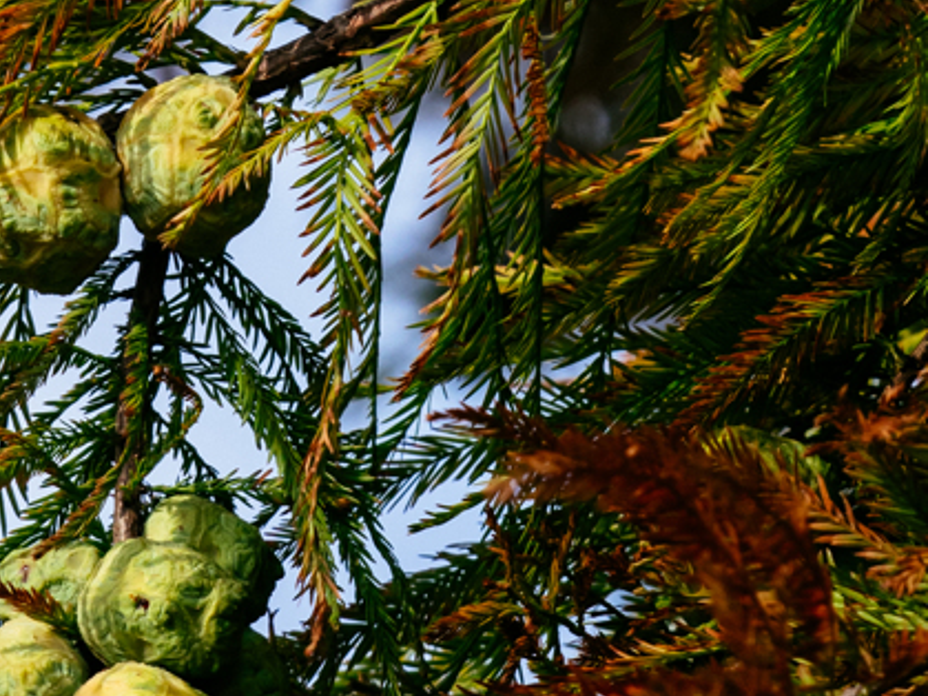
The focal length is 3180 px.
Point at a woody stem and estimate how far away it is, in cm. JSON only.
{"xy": [138, 389], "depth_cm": 49.0}
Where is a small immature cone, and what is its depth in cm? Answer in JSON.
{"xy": [43, 202], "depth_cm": 45.6}
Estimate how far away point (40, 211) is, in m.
0.456
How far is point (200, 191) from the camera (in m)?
0.462
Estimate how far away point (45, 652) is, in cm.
46.1
